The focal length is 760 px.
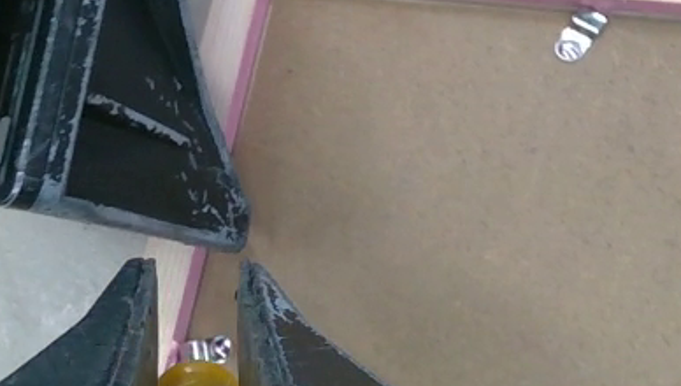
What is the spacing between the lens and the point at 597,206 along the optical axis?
21.6cm

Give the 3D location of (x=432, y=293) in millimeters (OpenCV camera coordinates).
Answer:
(24, 27, 217)

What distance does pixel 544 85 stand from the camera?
0.740 feet

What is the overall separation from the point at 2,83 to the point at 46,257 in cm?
12.1

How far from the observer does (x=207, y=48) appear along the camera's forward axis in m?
0.235

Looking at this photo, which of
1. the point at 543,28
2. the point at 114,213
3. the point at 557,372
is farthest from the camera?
the point at 543,28

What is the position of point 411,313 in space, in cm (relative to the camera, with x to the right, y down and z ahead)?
(1.8, 3.3, 21.7)

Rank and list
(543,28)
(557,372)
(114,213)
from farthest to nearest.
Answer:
(543,28), (557,372), (114,213)

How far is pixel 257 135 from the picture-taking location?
235mm

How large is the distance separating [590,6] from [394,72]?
0.057 meters

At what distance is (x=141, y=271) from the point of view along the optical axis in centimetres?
13.1

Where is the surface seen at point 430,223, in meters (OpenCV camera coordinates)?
(0.024, 0.008, 0.221)

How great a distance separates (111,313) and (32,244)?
15.9 centimetres

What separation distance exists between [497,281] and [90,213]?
113 millimetres

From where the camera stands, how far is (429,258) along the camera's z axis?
8.62 inches

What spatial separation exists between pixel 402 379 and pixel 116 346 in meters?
0.129

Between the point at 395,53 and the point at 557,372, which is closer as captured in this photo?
the point at 557,372

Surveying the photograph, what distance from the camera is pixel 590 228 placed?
0.704ft

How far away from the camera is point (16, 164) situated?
0.436 feet

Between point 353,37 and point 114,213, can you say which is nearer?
point 114,213

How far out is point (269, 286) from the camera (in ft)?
0.409

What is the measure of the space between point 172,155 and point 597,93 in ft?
0.391
